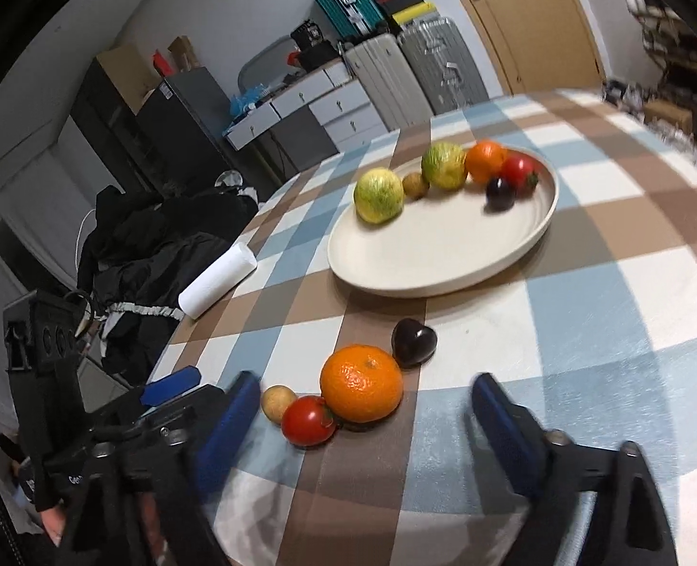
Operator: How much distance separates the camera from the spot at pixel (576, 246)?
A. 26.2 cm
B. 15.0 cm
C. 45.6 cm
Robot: B. 15.0 cm
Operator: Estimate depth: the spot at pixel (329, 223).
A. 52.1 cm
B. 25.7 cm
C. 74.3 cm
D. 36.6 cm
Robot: D. 36.6 cm
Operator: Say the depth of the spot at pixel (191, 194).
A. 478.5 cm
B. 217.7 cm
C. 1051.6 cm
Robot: B. 217.7 cm
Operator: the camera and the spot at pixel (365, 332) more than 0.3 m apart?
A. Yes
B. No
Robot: B. No
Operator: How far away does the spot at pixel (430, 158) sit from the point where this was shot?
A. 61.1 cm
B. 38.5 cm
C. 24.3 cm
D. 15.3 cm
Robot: C. 24.3 cm
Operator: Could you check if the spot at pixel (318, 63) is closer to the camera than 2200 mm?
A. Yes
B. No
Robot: A. Yes
